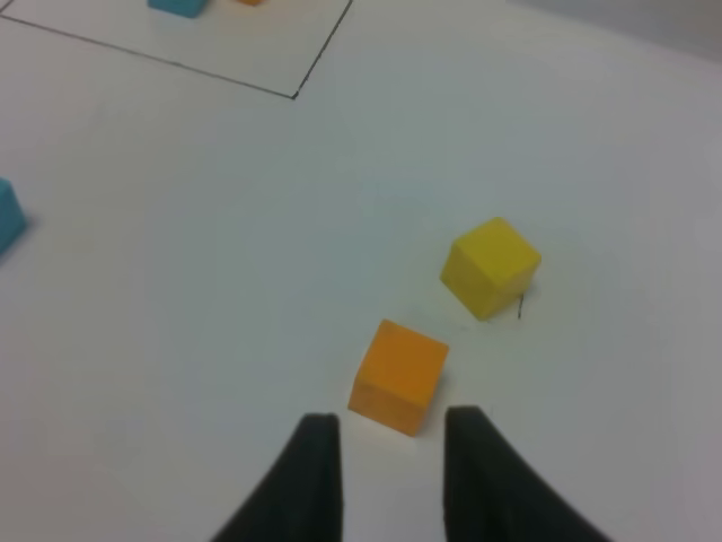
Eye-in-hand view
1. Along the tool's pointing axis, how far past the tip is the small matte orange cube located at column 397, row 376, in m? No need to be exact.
For the fingertips to be even with the small matte orange cube located at column 397, row 376, the arm must advance 0.21 m.
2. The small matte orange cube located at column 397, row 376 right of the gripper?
Yes
